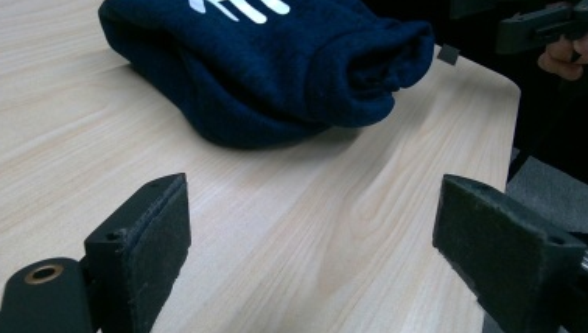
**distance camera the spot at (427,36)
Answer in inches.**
approx. 10.4 inches

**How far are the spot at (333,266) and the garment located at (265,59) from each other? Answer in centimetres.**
approx. 12.1 centimetres

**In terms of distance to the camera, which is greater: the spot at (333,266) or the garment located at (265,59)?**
the garment located at (265,59)

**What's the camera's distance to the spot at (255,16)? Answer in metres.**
approx. 0.229 metres

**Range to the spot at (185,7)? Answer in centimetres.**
approx. 18.9 centimetres

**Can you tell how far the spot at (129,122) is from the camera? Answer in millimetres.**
approx. 193 millimetres

